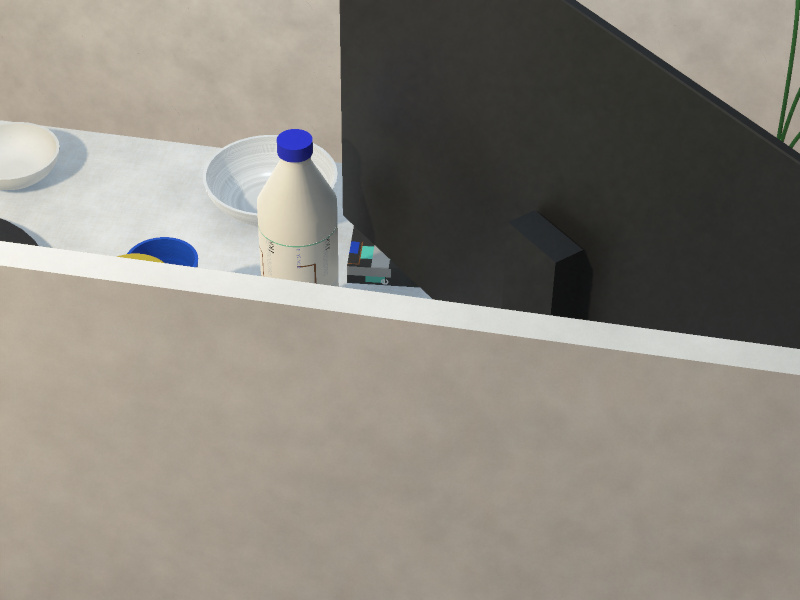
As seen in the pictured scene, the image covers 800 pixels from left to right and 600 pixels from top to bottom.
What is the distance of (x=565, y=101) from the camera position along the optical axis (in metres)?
1.131

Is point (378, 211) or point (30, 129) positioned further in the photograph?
point (30, 129)

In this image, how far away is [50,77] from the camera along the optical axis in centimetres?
217.7

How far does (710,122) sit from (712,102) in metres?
0.013

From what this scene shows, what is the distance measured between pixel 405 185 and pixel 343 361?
472 millimetres

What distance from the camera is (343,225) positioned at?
5.396 ft

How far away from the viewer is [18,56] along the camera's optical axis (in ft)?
7.103

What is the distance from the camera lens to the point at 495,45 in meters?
1.177

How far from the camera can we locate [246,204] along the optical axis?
5.452 ft

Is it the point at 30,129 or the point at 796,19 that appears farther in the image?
the point at 30,129

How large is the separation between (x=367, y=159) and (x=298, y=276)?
12.0 cm

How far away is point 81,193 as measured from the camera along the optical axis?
66.11 inches

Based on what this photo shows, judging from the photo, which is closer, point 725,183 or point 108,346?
point 108,346

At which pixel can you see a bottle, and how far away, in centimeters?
(298,217), 140.2 centimeters

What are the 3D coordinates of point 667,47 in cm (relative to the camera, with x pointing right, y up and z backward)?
(31.6, 29.9, -197.2)

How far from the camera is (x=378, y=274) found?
156.8cm

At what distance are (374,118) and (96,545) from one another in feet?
1.526

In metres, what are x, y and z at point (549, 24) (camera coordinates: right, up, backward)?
(0.100, 0.184, -1.113)
